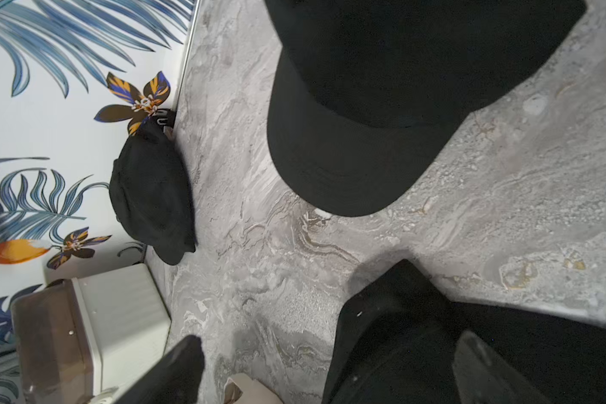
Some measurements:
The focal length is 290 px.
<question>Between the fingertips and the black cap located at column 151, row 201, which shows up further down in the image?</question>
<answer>the fingertips</answer>
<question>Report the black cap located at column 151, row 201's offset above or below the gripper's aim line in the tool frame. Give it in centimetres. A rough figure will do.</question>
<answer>down 12</answer>
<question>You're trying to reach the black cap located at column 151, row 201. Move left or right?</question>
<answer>left</answer>
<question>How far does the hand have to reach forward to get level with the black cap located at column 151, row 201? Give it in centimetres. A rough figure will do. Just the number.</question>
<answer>31</answer>
